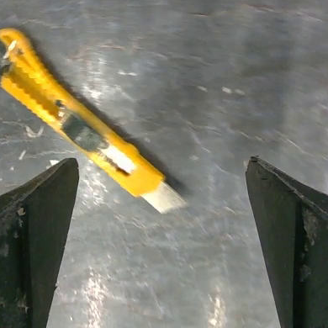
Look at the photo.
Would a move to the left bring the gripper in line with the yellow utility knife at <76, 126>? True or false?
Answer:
true
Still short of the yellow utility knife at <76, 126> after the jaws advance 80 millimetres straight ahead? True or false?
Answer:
false
